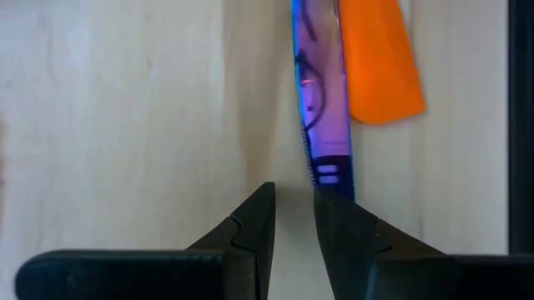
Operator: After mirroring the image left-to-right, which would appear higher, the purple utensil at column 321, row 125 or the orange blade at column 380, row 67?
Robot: The orange blade.
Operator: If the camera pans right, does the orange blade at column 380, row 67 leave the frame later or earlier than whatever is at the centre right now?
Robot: Later.
